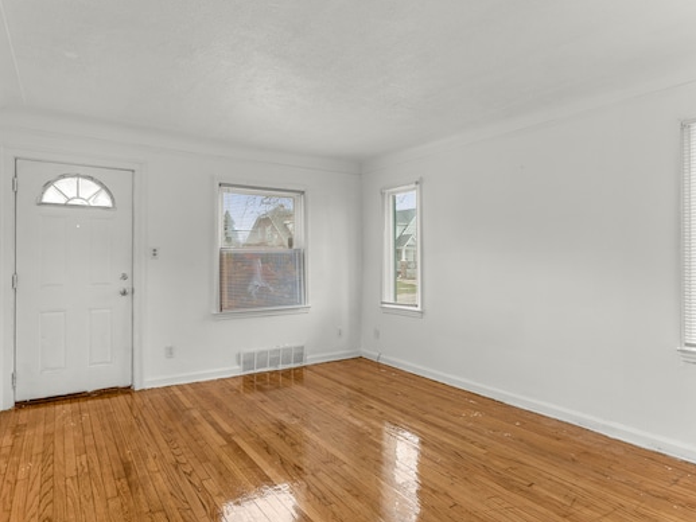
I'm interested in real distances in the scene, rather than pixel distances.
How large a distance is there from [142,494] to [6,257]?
2.52 metres

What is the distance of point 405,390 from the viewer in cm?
429

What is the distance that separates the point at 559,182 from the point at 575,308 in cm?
101

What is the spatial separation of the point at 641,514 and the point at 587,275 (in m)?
1.68

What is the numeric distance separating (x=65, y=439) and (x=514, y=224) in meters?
3.93

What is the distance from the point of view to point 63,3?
2.07 m

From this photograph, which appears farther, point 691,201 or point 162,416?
point 162,416

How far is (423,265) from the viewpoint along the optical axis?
485 cm

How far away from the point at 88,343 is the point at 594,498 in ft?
13.3

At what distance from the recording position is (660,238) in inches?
121

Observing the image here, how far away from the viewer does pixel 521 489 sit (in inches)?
99.3

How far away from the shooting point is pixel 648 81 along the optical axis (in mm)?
3104

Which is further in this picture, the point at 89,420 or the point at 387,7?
the point at 89,420

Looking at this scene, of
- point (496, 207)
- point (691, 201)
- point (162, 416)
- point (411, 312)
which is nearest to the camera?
point (691, 201)

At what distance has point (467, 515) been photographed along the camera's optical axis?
7.38 feet

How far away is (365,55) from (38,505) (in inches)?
122

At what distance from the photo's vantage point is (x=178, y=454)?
2.83 metres

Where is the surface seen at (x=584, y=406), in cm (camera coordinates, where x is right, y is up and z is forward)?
(179, -111, 348)

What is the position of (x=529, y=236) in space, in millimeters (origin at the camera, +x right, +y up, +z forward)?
(1544, 215, 3860)

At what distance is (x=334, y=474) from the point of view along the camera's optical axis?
2.64 metres

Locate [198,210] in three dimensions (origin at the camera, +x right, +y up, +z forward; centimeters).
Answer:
(-158, 53, 452)

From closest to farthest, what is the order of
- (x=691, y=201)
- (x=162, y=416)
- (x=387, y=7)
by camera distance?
(x=387, y=7), (x=691, y=201), (x=162, y=416)

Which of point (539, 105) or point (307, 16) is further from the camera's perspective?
point (539, 105)
